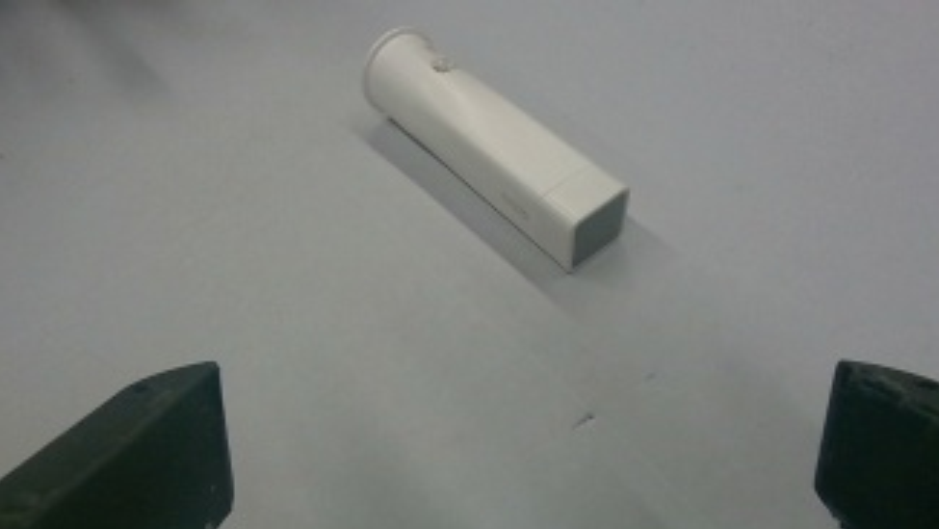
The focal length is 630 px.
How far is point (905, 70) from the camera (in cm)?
18.6
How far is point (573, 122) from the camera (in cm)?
19.2
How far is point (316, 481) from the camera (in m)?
0.143
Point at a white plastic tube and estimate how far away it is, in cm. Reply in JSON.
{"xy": [541, 183], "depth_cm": 15.3}
